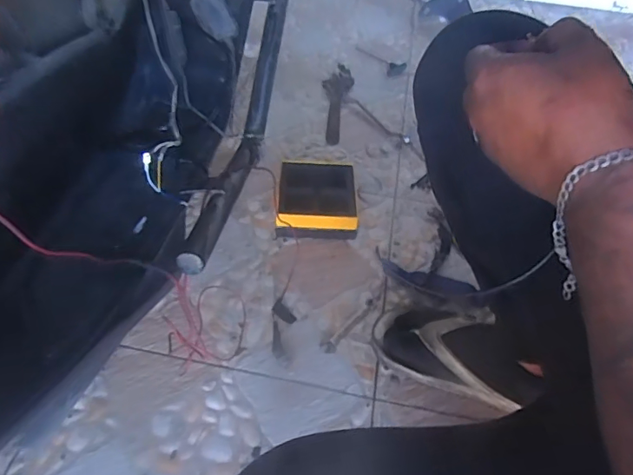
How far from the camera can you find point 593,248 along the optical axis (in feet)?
0.713

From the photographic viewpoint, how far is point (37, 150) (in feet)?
1.201

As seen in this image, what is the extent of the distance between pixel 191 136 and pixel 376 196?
17.98 inches

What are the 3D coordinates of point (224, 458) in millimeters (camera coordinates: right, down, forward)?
(-108, 258, 597)

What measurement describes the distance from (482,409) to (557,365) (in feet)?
0.370

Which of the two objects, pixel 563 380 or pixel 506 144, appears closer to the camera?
pixel 506 144

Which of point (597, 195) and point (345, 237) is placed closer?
point (597, 195)

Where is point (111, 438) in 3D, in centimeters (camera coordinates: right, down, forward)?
(-24.2, 23.6, 60.1)

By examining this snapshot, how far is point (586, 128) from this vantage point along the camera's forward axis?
0.764ft

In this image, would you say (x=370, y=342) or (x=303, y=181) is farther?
(x=303, y=181)

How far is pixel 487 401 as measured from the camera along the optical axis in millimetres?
642

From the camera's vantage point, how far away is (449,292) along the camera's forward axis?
0.761m

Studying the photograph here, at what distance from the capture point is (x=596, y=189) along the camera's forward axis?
223 millimetres

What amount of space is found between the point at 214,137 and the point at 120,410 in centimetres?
35.3

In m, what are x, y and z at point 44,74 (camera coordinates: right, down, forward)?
(-0.222, -0.133, 0.392)

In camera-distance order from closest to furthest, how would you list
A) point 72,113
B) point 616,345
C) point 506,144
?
1. point 616,345
2. point 506,144
3. point 72,113

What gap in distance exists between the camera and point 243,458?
596 mm

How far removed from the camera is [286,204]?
0.820 meters

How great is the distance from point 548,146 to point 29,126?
353mm

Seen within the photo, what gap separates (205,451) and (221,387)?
77 millimetres

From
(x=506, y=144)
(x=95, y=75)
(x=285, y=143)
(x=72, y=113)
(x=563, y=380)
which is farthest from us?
(x=285, y=143)

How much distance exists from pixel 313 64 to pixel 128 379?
36.00 inches

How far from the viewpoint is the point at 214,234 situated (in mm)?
436
